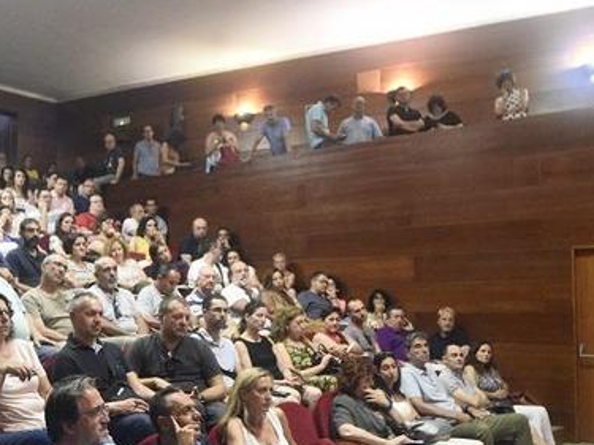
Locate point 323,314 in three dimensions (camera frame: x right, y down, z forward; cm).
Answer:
(24, 95, 651)

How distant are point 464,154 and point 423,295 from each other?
1.47 metres

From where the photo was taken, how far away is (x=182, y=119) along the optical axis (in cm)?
965

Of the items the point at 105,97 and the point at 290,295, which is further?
the point at 105,97

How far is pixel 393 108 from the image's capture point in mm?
7507

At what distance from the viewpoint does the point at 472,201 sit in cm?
665

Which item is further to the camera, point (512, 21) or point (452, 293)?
point (512, 21)

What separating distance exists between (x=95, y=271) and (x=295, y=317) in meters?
1.73

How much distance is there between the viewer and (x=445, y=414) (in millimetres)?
4842

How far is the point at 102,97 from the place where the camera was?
33.9 ft

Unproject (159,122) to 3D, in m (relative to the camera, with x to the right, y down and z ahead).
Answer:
(-2.19, -1.55, 9.86)

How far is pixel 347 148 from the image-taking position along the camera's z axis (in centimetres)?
726

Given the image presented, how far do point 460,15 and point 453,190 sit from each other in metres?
2.55

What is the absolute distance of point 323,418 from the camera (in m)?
3.73

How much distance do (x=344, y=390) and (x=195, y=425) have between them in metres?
1.72

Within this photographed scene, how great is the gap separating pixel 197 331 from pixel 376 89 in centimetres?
502

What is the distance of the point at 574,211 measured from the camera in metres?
6.26

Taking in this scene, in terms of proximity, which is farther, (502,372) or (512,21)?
(512,21)

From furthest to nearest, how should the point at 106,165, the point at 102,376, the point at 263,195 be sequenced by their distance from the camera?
the point at 106,165
the point at 263,195
the point at 102,376

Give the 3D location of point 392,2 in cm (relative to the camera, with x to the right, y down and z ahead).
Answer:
(102, -248, 767)

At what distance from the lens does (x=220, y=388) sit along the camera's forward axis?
3.60 m

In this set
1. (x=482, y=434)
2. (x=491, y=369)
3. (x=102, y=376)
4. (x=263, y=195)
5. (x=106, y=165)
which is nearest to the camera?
(x=102, y=376)

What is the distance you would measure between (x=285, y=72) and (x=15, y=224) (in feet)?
14.7
